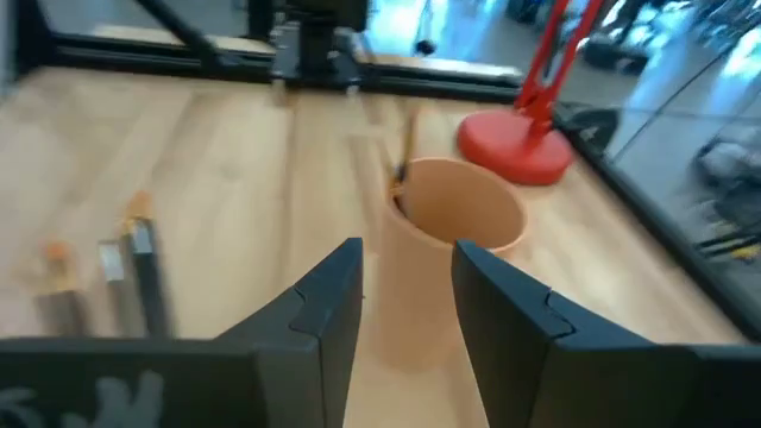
[request] Before grasping the paintbrush at [62, 304], does the gripper need to go left?
1: No
2: Yes
[reply] 2
[request] In the wrist cam, what up/down offset separates the end effector's pointing axis from the paintbrush at [62, 304]?
1: down by 95mm
2: up by 95mm
[reply] 1
[request] what depth is the paintbrush at [62, 304] at
1: 473mm
2: 849mm
3: 263mm
4: 1526mm
[reply] 3
